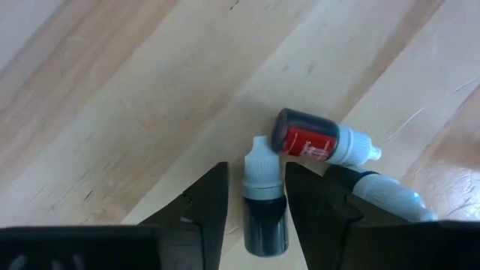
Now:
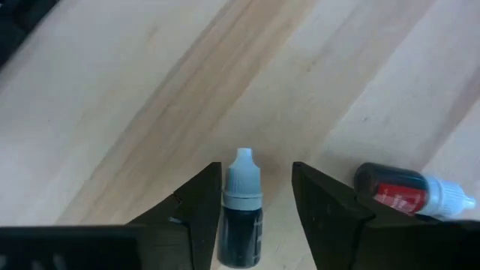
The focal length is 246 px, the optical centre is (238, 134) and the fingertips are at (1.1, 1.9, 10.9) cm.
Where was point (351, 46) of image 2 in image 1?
out of view
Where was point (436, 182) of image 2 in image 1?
[348, 131]
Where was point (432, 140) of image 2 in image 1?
[352, 92]
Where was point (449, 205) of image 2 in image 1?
[356, 153]
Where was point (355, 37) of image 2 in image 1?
out of view
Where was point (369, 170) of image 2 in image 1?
[284, 115]
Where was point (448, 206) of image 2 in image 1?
[355, 155]
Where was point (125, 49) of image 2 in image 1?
out of view
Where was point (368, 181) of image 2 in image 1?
[282, 127]
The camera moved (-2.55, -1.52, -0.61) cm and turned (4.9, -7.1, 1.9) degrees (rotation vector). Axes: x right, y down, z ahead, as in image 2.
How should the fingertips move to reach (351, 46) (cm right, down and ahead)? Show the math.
In image 1: out of view, so can't triangulate
Depth ≈ 11.7 cm
Right of the camera = (x - centre x) * depth / focal length = (351 - 238) * 11.7 / 246 = 5.4 cm
Down from the camera = (y - centre y) * depth / focal length = (46 - 134) * 11.7 / 246 = -4.2 cm
Offset = (right, down, depth) - fingertips = (5.4, -4.2, 11.7) - (1.1, 1.9, 10.9) = (4.3, -6.1, 0.8) cm
Between the fingers? no
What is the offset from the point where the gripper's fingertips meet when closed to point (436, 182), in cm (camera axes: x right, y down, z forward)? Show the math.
In image 1: (348, 131)
Lens distortion: small
Without the rotation = (348, 131) rotated by (-4.9, 7.1, -1.9) degrees = (387, 148)
Parallax in x = 387 - 436 = -49 px
Pixels from centre = 387 - 238 = 149 px
Depth = (focal length * move right - pixels from centre * move ahead) / parallax = (246 * (-2.55) - 149 * (-0.61)) / (-49) = (-627.3 - (-90.89)) / (-49) = -536.41 / (-49) = 10.9 cm
Right of the camera ≈ 9.0 cm
Down from the camera ≈ 2.2 cm
Offset = (right, down, depth) - fingertips = (9.0, 2.2, 10.9) - (1.1, 1.9, 10.9) = (7.9, 0.3, 0.0) cm
Between the fingers? no
